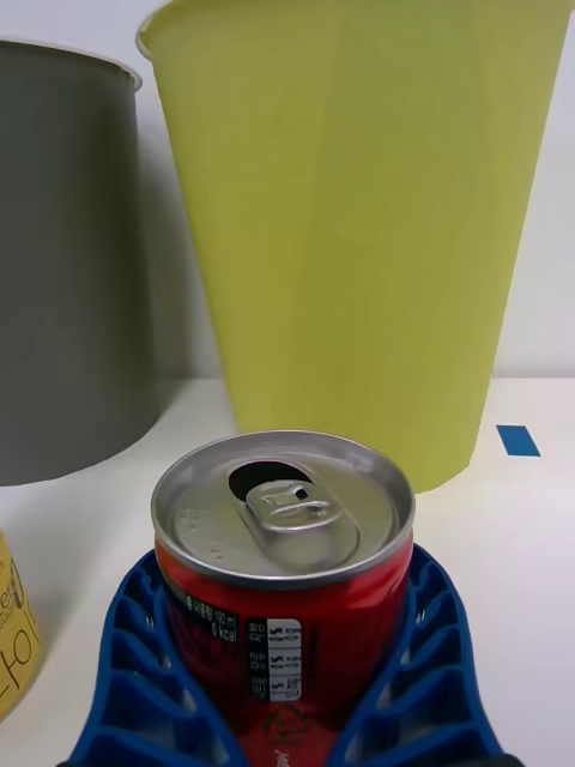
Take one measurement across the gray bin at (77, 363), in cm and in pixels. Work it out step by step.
Physical size ≈ 23.2 cm
Edge pixels: (78, 54), (78, 469)
Size in pixels = 469 - 54 = 415 px
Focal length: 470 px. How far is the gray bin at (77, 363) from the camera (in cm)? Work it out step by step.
Depth = focal length × physical size / size in pixels = 470 × 23.2 / 415 = 26.3 cm
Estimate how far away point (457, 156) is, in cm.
18.0
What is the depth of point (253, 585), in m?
0.092
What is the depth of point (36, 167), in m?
0.228
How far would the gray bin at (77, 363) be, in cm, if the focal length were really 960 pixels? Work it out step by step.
Depth = focal length × physical size / size in pixels = 960 × 23.2 / 415 = 53.7 cm
